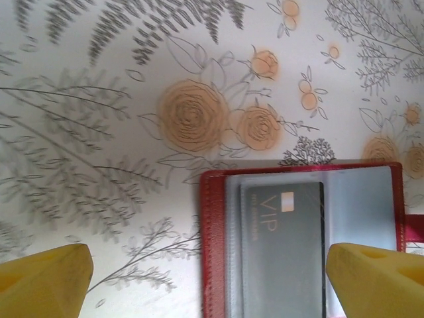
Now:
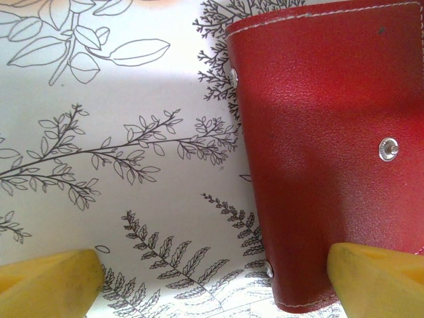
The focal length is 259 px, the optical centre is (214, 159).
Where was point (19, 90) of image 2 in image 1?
[186, 197]
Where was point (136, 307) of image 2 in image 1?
out of view
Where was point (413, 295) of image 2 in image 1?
on the gripper
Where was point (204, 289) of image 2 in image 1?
out of view
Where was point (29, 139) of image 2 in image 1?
[185, 226]
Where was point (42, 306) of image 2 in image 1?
on the gripper
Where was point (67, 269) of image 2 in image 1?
on the gripper
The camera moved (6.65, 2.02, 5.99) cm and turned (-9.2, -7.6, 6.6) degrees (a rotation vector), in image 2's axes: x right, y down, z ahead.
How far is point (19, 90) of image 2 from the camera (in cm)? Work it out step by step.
Same point in image 1: (186, 197)
Lens distortion: small
Corrected for the turn = (186, 197) rotated by (9.2, 7.6, -6.6) degrees = (223, 156)
Shift in x = 223 - 19 = 204 px
Pixels from centre = 223 - 214 = 9 px
Depth = (focal length * move right - pixels from centre * move ahead) / shift = (259 * 6.65 - 9 * 5.99) / 204 = (1722.35 - 53.91) / 204 = 1668.44 / 204 = 8.2 cm
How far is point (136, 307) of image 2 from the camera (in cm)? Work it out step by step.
Same point in image 1: out of view, so can't triangulate
Depth ~ 9.6 cm
